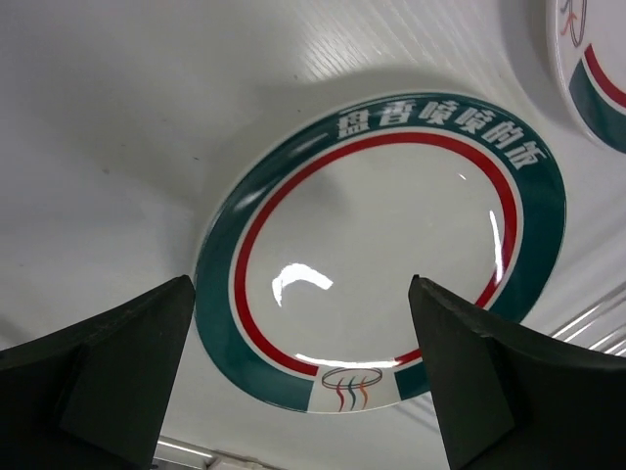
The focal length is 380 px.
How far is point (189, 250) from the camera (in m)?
0.18
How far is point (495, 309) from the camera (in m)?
0.24
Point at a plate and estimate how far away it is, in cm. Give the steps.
Pixel: (437, 186)
Opposite edges: (217, 366), (532, 130)
Size in pixels = √((532 - 217)² + (366 - 130)²) = 394 px
Physical size ≈ 18.6 cm
Distance from the camera = focal length × physical size / size in pixels = 380 × 18.6 / 394 = 17.9 cm
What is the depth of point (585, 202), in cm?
22.6
